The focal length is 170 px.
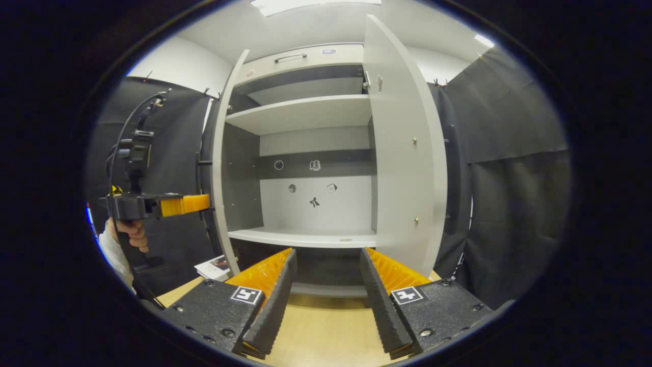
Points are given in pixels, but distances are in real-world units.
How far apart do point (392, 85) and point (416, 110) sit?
0.073 metres

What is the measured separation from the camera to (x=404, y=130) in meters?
0.143

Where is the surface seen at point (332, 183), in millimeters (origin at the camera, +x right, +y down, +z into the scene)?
(17, -13, 507)

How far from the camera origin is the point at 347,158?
495mm

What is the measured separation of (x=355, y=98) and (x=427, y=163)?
27.1 cm

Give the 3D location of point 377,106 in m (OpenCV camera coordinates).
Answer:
(0.087, -0.156, 0.238)

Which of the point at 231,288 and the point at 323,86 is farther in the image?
the point at 323,86

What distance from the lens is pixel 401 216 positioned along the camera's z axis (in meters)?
0.169

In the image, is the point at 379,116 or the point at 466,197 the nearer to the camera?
the point at 379,116

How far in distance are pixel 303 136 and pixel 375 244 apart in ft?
1.371

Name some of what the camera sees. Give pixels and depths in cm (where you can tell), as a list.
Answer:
- wooden floor (326,326)
- shoe cabinet (305,114): 38.4 cm
- booklet (214,265)
- handle (290,57)

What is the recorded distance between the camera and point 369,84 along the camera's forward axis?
0.867ft

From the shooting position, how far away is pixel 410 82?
0.327 ft

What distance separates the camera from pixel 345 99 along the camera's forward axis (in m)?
0.300

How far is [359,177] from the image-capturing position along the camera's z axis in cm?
49.3

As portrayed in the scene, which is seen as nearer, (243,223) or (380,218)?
(380,218)

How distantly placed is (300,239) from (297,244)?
2.1cm

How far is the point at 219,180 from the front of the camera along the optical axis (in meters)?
0.272
